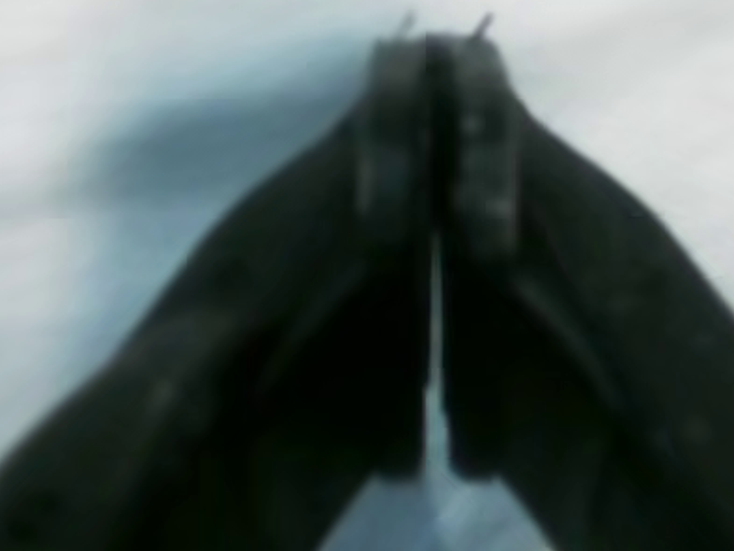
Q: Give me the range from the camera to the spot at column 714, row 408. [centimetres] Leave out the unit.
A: 6.8
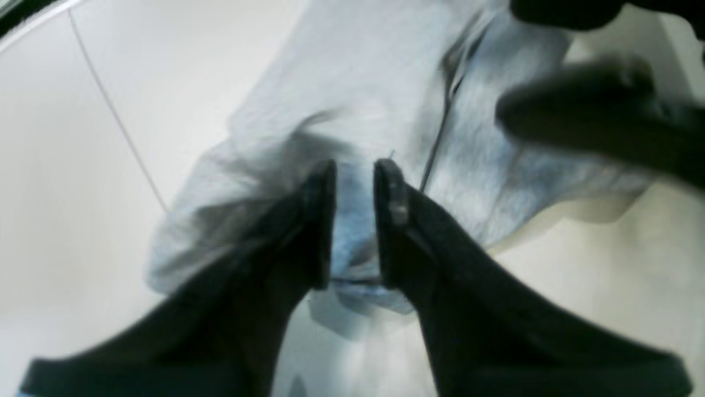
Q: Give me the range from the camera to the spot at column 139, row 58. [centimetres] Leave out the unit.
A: 23.7
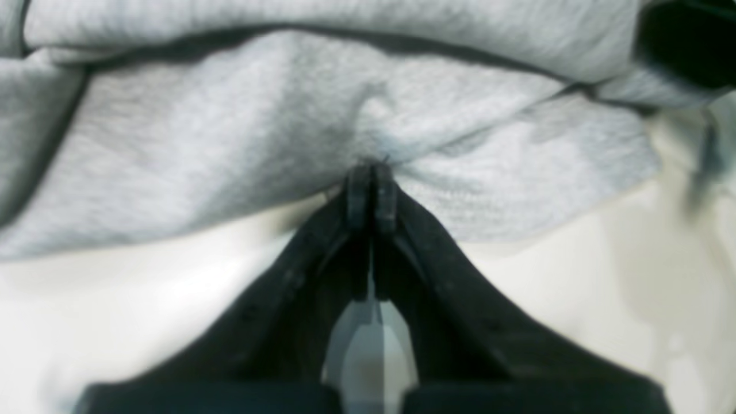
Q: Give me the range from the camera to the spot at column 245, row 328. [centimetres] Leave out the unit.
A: 5.8
